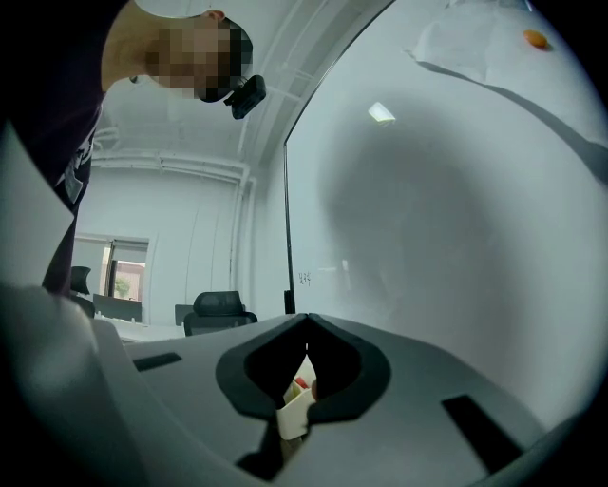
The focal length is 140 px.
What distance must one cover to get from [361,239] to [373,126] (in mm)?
163

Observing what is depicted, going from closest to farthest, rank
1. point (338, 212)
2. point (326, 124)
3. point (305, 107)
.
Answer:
point (338, 212), point (326, 124), point (305, 107)

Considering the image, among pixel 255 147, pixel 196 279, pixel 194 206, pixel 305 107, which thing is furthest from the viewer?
pixel 255 147

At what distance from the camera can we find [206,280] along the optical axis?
1.55 metres

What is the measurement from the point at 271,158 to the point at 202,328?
2.72 meters

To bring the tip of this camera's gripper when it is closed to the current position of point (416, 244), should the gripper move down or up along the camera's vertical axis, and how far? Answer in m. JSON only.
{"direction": "up", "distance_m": 0.050}

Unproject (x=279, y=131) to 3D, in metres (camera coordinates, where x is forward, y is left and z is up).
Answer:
(1.998, 0.436, 1.788)

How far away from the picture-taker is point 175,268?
140.9cm

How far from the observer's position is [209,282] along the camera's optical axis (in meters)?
1.56

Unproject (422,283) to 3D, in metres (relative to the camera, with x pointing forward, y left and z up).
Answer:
(0.109, -0.107, -0.039)

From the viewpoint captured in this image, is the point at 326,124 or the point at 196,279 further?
the point at 196,279

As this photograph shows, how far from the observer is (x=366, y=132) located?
0.17 meters

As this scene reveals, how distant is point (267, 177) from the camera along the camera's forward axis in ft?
8.07

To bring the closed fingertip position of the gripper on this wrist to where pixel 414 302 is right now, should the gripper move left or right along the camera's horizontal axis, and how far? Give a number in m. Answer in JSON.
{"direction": "right", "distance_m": 0.110}

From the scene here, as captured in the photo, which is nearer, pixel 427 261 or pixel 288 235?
pixel 427 261

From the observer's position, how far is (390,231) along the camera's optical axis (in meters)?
0.14

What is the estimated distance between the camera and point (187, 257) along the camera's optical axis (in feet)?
5.00

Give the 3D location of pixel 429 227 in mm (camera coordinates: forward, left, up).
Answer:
(107, -112, 12)

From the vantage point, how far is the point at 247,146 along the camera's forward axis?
2.06m

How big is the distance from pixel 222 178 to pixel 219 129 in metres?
0.89

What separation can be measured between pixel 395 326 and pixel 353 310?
0.200 feet

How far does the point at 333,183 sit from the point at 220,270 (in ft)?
6.22

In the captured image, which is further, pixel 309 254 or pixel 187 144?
pixel 187 144

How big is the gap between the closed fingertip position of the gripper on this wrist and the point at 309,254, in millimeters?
184

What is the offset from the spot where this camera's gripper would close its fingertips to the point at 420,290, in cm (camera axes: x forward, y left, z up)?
(0.3, -11.3, 0.7)

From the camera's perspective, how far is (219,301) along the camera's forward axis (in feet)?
2.91

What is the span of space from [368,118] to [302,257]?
282 mm
